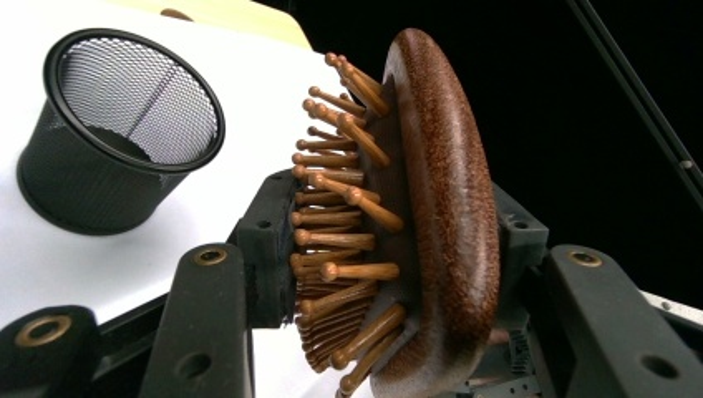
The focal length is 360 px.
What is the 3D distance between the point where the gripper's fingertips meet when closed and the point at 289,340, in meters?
0.236

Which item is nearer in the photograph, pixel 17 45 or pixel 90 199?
pixel 90 199

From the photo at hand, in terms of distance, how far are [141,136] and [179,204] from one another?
0.193 feet

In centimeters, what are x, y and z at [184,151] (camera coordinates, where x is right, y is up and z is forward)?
(-11.3, 3.2, 24.7)

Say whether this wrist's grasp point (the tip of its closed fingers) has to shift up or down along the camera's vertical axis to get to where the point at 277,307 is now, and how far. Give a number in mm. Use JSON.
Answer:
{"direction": "down", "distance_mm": 19}

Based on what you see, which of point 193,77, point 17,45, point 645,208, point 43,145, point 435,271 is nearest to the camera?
point 435,271

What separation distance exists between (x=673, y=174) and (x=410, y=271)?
1.008 metres

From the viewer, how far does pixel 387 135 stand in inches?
3.63

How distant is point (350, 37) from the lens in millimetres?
1288

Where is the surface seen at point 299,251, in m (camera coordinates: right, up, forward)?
(-0.013, -0.014, 0.093)

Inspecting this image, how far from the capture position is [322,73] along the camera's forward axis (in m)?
0.555

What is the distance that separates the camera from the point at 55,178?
0.194 meters

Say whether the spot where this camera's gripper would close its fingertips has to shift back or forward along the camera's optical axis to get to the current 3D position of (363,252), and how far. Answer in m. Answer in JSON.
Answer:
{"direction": "back", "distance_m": 0.021}

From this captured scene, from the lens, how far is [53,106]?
0.160 m

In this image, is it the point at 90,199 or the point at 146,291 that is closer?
the point at 90,199

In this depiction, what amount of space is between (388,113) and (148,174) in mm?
150

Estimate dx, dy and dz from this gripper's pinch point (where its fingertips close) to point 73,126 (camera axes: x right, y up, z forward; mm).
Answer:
(-135, 39, 48)

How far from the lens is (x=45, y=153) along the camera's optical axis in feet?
0.618

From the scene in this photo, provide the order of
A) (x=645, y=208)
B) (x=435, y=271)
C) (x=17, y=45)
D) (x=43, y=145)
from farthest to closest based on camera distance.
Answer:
(x=645, y=208) > (x=17, y=45) > (x=43, y=145) > (x=435, y=271)

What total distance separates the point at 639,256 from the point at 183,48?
1.041 m

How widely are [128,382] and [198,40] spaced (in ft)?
1.320

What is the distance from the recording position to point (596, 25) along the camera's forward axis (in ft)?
2.810

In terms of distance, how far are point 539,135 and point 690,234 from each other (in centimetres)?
38.8

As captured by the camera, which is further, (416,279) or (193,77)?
(193,77)

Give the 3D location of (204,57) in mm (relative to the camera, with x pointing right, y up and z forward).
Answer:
(-154, 151, 382)

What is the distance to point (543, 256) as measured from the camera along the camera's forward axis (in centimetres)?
8.0

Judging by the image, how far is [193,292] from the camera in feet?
0.210
